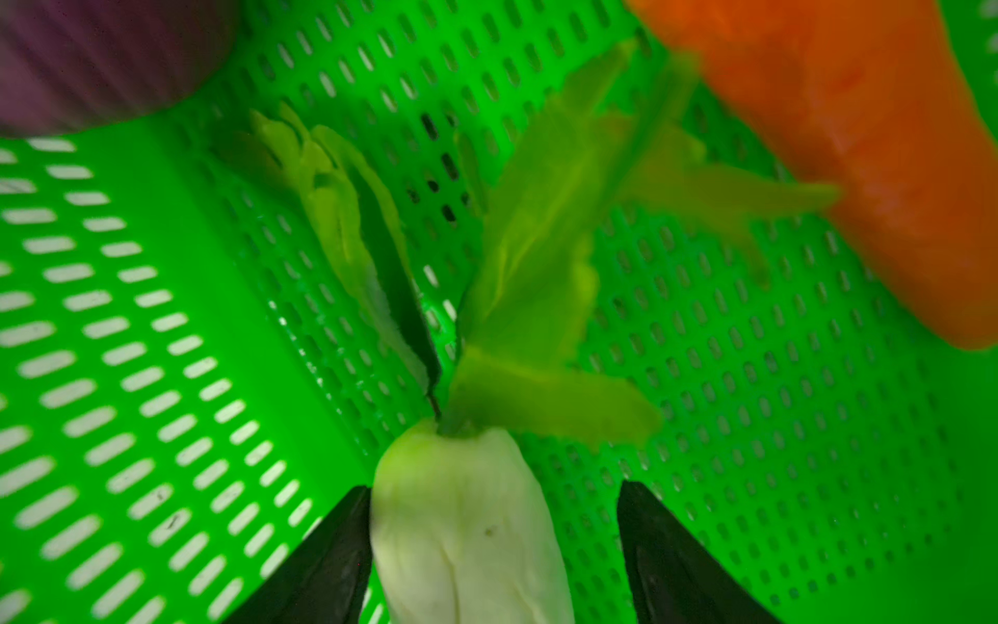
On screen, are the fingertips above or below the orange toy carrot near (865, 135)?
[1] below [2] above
1

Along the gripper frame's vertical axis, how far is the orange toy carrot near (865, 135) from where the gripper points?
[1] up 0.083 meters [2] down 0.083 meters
1

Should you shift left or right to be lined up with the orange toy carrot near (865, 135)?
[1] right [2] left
1

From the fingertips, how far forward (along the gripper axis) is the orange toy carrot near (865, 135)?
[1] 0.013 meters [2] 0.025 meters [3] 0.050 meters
2

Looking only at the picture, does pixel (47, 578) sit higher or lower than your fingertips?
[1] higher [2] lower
2

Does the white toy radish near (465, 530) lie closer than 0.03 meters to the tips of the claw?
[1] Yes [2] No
1

